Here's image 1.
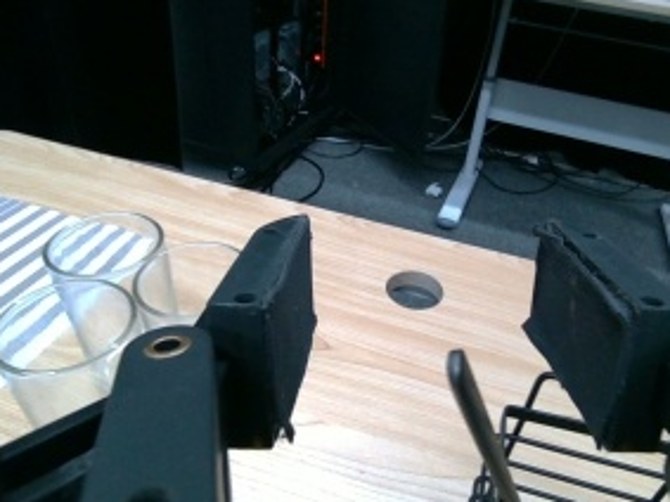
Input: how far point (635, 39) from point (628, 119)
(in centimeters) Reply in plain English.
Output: About 25 centimeters, straight-line.
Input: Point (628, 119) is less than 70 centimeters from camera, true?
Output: No
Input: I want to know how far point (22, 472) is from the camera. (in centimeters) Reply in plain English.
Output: It's 7 centimeters away.
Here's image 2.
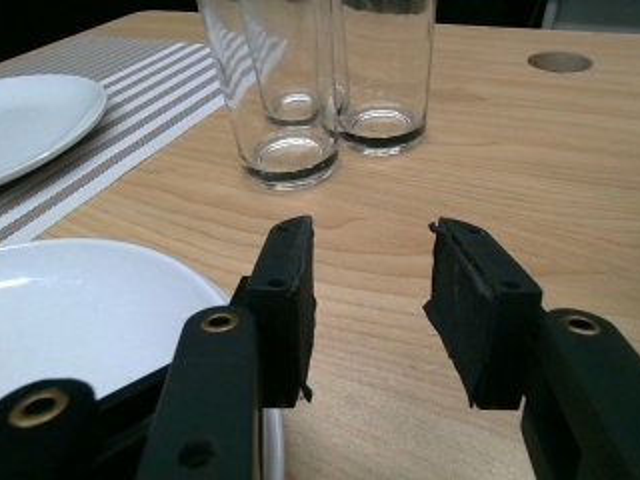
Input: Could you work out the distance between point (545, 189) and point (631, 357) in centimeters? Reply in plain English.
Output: Roughly 18 centimeters in a straight line.
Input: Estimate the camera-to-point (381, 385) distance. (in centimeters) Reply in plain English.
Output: Looks like 15 centimeters.
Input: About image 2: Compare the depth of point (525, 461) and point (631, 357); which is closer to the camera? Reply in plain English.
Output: It's point (631, 357).
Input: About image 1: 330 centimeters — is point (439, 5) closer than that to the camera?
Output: Yes
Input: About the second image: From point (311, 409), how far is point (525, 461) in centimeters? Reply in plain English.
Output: 7 centimeters or so.
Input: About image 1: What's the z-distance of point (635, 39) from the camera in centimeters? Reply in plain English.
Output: Estimated at 151 centimeters.
